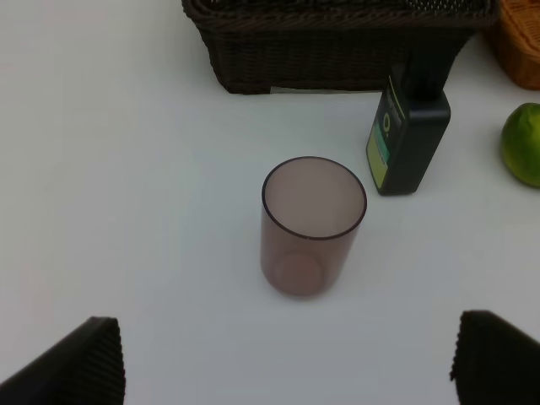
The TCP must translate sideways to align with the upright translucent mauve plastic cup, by 2.0 cm to the right.
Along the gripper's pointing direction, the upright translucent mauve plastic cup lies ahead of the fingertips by 18.4 cm.
